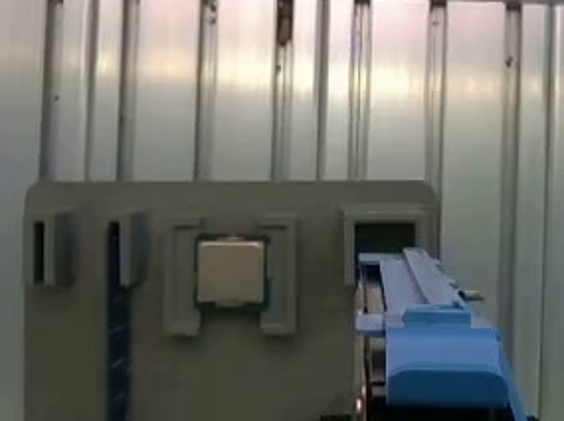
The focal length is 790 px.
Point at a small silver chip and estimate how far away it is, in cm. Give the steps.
Location: (228, 261)
Opposite edges: (230, 238), (230, 307)
Apparent span = 307 - 238 = 69 px
Physical span: about 3.4 cm
Distance from the camera = focal length * physical span / apparent span = 790 * 3.4 / 69 = 38.9 cm
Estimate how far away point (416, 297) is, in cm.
15.2
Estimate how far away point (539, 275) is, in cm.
40.9
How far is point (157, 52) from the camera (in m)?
0.41
